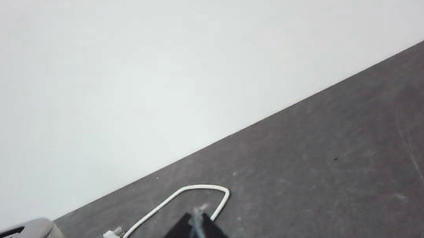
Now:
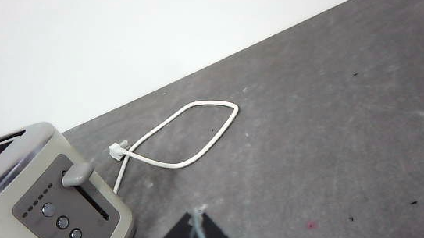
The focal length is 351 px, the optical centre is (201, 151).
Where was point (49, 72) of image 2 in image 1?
[46, 161]
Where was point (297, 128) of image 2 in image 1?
[286, 212]
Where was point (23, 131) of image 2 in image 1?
[22, 228]
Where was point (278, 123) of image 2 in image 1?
[268, 207]
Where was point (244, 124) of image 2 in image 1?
[235, 208]
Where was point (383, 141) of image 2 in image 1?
[368, 225]
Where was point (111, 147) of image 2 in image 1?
[105, 235]
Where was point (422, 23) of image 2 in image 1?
[390, 111]
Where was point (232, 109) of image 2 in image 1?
[223, 193]
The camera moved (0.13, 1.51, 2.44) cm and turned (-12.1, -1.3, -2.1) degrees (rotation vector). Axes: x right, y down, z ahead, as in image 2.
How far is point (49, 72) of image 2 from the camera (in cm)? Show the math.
In image 1: (46, 161)
Lens distortion: small
Without the rotation = (46, 161) rotated by (12.1, 1.3, 2.1) degrees = (54, 81)
Parallax in y = 81 − 72 = 9 px, too small to triangulate
Depth ≈ 83.9 cm
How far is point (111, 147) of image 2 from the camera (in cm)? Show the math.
In image 1: (105, 235)
Lens distortion: small
Without the rotation = (105, 235) rotated by (12.1, 1.3, 2.1) degrees = (114, 156)
Parallax in y = 156 − 147 = 9 px, too small to triangulate
Depth ≈ 65.7 cm
